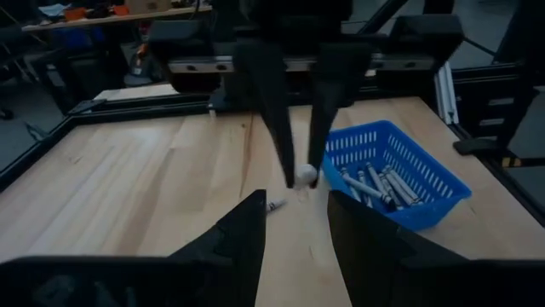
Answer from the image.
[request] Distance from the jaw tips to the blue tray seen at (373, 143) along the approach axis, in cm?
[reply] 28
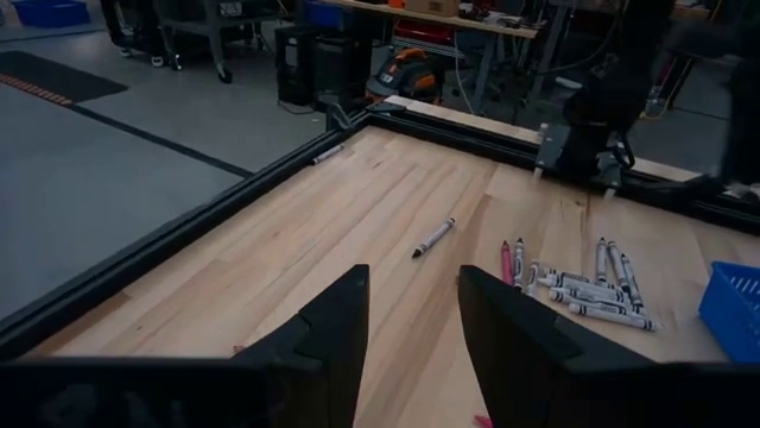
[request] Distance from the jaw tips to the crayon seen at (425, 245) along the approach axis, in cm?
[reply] 30
